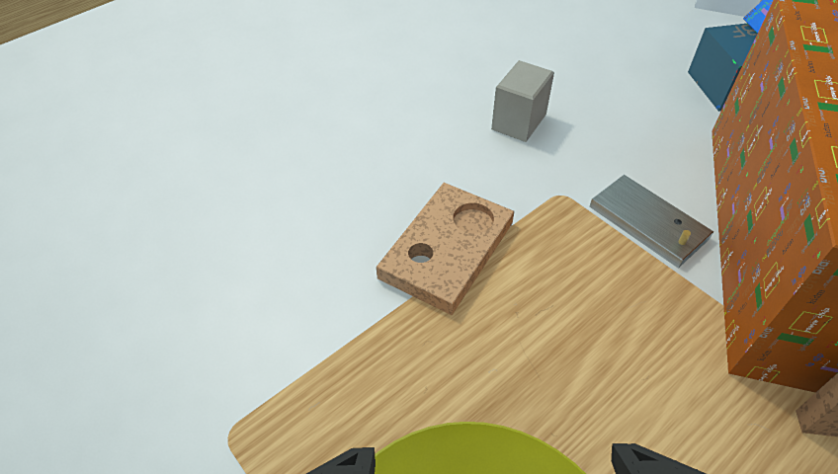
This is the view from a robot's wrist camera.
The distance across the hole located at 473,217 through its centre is 0.026 m.
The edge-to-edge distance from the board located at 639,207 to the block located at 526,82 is 0.070 m.
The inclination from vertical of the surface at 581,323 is 90°.
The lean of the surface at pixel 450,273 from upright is 90°.
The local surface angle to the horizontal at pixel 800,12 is 0°.
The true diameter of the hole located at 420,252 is 0.015 m.
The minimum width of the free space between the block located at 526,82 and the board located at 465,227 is 0.076 m.
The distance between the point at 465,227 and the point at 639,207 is 0.113 m.
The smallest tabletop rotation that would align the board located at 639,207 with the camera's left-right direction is 49°.
